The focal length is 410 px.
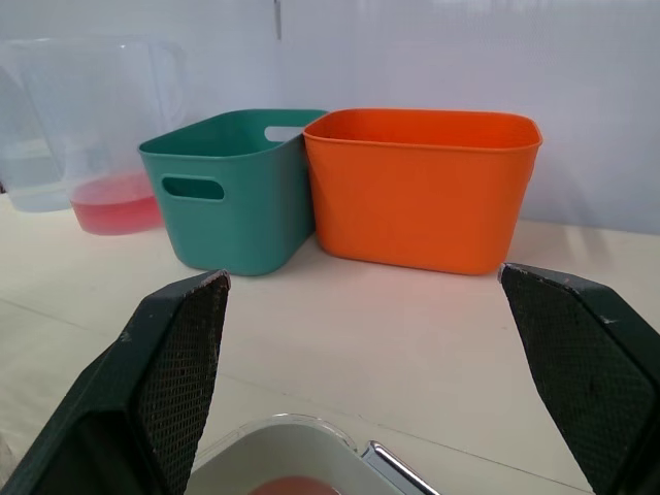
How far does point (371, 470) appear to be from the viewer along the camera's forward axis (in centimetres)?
19.7

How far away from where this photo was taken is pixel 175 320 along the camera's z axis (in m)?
0.07

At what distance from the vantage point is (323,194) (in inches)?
18.17

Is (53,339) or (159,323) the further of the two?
(53,339)

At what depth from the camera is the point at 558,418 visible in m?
0.08

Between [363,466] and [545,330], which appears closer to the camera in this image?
[545,330]

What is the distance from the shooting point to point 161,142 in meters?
0.48

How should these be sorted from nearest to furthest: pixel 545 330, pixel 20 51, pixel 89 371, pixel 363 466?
pixel 89 371 → pixel 545 330 → pixel 363 466 → pixel 20 51

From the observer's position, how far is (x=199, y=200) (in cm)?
44.2

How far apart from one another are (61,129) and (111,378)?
64.4 centimetres

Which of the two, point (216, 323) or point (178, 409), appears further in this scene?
point (216, 323)

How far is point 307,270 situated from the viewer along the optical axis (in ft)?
1.59

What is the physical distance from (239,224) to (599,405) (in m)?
0.41

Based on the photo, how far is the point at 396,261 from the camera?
474mm

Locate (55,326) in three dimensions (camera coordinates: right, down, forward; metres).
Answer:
(-0.279, 0.081, 0.413)

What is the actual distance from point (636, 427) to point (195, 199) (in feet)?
1.43

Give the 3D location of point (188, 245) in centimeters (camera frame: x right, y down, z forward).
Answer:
(-16.7, -0.2, 48.4)

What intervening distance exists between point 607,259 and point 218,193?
0.48 metres

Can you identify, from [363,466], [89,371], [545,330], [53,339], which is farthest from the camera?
[53,339]

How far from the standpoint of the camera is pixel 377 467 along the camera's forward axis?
0.20 metres

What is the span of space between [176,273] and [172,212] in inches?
3.05

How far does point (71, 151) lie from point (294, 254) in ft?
1.18

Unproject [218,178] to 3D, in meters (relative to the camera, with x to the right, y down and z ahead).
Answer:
(-0.114, -0.071, 0.421)
